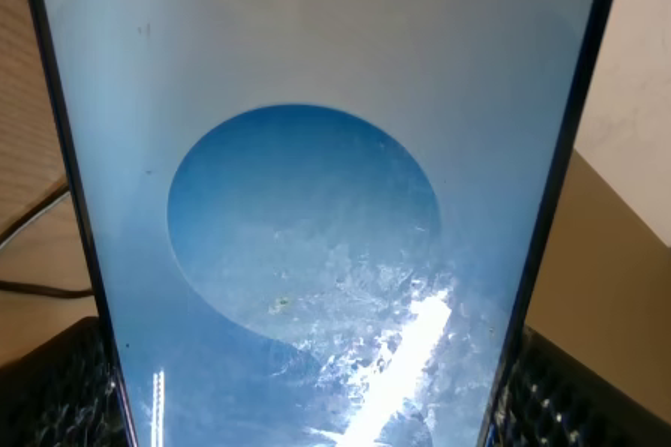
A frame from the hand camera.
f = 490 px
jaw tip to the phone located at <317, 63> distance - 0.058 metres
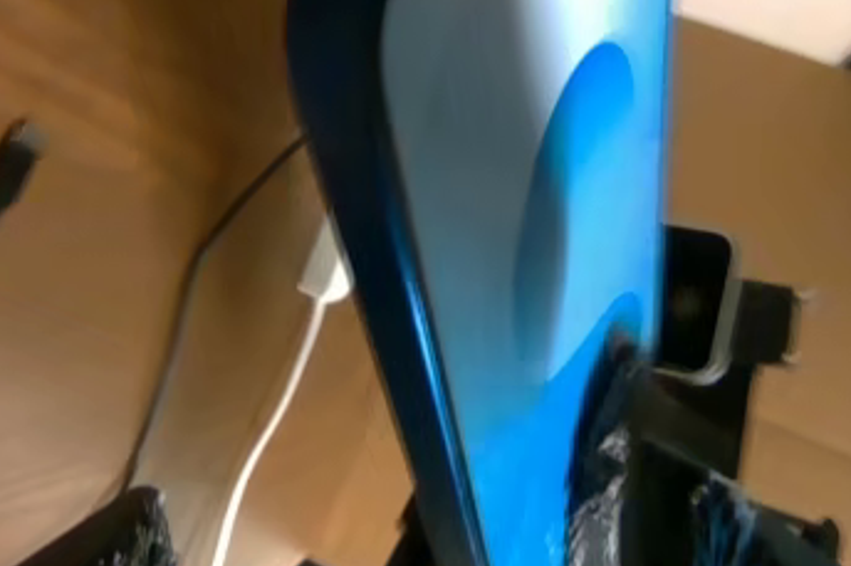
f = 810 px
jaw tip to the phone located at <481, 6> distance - 0.061 metres
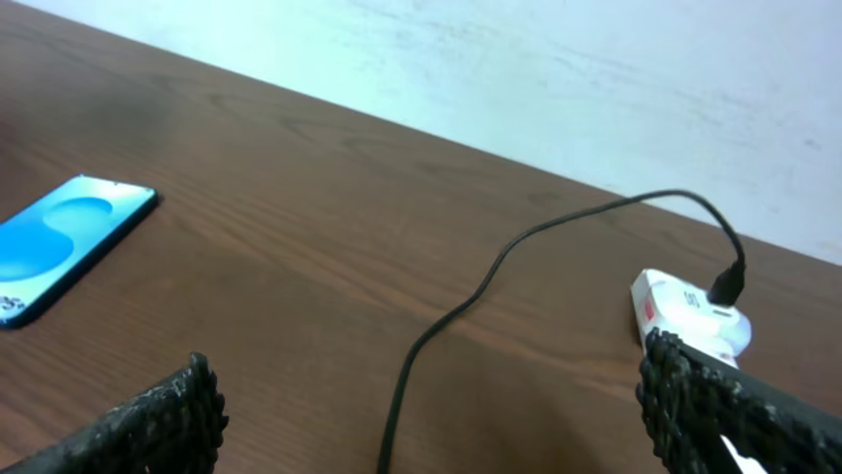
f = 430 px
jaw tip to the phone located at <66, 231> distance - 0.339 metres
